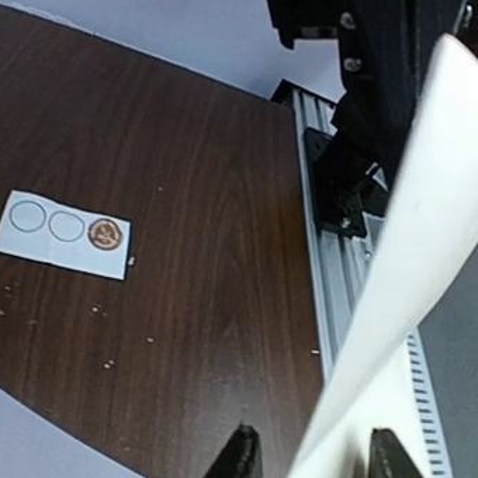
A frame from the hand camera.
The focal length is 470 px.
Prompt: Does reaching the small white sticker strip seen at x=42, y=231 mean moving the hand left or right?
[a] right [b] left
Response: b

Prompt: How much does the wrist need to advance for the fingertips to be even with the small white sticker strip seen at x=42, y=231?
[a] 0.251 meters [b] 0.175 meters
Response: a

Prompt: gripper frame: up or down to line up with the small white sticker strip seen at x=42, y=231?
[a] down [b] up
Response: a

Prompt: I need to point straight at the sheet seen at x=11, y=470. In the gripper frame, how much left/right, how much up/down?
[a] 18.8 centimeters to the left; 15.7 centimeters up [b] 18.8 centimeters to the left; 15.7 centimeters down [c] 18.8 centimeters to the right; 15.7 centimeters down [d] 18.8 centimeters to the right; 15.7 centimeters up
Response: b

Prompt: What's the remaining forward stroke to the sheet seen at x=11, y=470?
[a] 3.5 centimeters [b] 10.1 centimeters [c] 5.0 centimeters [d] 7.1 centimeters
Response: d

